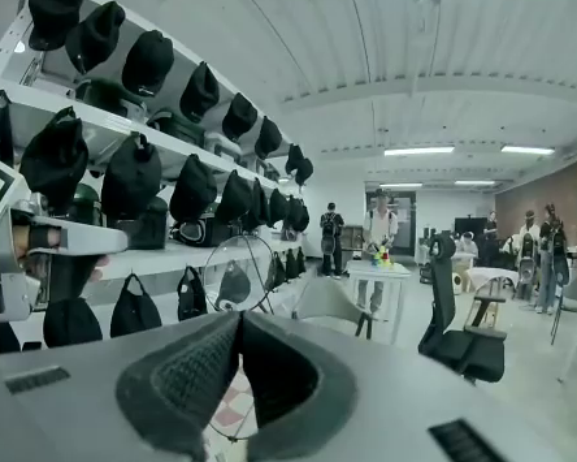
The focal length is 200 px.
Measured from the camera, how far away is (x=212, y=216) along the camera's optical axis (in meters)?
0.938

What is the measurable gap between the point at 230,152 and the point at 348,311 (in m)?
1.303

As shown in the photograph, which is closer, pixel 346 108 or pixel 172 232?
pixel 172 232

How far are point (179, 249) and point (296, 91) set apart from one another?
7.991ft

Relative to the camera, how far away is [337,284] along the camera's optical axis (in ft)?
4.739

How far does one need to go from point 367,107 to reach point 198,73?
2.688 metres

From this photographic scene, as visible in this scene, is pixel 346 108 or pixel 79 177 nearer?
pixel 79 177

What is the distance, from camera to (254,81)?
6.393 ft

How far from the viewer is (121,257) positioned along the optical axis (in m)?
0.476

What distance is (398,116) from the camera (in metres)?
2.638

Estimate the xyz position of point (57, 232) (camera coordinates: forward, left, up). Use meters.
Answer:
(0.103, 0.209, -0.006)

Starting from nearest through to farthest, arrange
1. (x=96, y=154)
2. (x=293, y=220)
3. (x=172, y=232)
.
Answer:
(x=96, y=154) → (x=172, y=232) → (x=293, y=220)

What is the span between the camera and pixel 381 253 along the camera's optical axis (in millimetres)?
2286

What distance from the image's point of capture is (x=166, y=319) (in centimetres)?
82.4

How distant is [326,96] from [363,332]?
8.292 feet

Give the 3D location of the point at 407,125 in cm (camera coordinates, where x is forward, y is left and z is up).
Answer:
(285.4, -201.6, 164.3)

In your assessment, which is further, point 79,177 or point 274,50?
point 274,50

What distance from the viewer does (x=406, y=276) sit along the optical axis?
1795 millimetres

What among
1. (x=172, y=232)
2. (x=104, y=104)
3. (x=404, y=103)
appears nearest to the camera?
(x=104, y=104)

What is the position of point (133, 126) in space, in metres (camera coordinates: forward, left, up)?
(0.405, 0.437, 0.305)

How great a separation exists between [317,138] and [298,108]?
1279 mm

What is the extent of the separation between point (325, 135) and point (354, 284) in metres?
2.696

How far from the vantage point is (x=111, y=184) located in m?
0.348
